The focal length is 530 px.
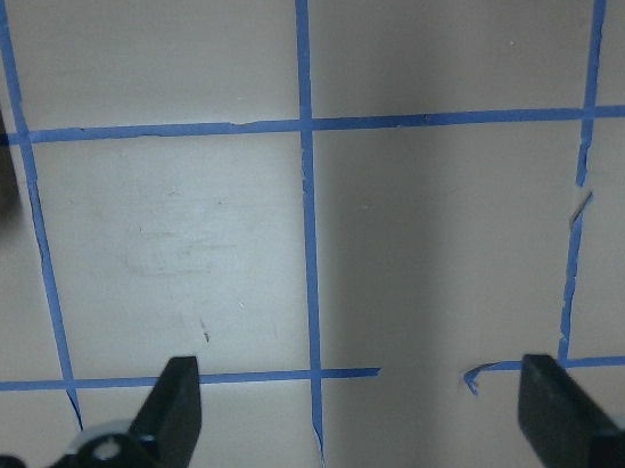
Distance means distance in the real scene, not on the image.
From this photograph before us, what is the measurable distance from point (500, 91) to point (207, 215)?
270 millimetres

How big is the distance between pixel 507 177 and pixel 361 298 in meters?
0.168

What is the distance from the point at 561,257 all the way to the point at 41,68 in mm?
476

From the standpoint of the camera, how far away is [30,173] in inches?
18.08

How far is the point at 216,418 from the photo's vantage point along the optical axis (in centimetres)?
52.9

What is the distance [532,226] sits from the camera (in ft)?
1.553

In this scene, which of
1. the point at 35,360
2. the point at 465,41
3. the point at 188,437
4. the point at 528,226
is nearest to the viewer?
the point at 188,437

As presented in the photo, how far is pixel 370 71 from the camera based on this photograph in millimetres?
436

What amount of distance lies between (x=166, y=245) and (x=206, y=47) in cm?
17.3

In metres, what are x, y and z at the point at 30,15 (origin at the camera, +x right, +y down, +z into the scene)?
(-0.223, -0.173, 0.424)

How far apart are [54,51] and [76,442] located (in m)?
0.371

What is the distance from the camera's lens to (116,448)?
0.099 metres

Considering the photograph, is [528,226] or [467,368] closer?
[528,226]

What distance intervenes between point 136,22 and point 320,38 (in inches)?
5.78

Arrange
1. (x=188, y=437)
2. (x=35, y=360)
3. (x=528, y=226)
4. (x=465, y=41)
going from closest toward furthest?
1. (x=188, y=437)
2. (x=465, y=41)
3. (x=528, y=226)
4. (x=35, y=360)

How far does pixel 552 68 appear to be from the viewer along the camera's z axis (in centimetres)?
43.6

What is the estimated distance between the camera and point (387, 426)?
53.2 cm

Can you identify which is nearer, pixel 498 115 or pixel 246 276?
pixel 498 115

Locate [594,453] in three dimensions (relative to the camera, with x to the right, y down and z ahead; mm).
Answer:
(56, 44, 105)

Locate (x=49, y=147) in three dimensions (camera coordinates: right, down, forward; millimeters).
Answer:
(-222, -73, 453)

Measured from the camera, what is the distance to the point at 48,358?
509mm

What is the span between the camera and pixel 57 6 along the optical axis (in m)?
0.422

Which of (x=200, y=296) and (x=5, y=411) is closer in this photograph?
(x=200, y=296)
